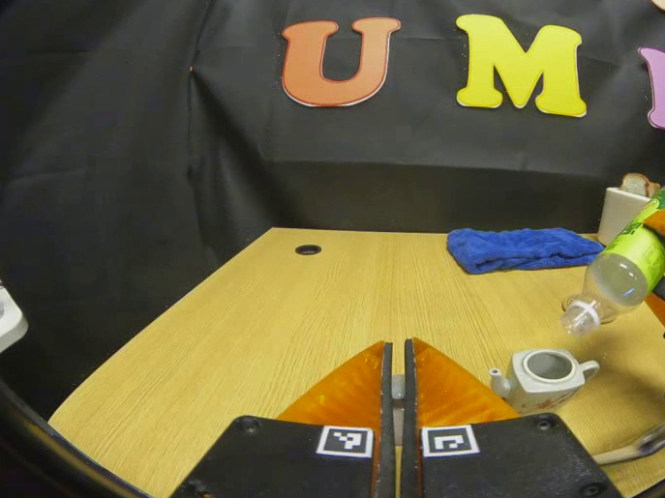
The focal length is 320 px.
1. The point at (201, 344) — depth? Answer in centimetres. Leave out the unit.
32.5
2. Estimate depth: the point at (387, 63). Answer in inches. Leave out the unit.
24.0
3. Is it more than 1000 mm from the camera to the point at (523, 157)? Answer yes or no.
No
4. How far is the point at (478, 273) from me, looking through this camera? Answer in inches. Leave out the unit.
19.3
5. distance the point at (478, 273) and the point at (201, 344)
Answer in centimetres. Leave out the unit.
44.4
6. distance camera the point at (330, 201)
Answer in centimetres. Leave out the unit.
75.2
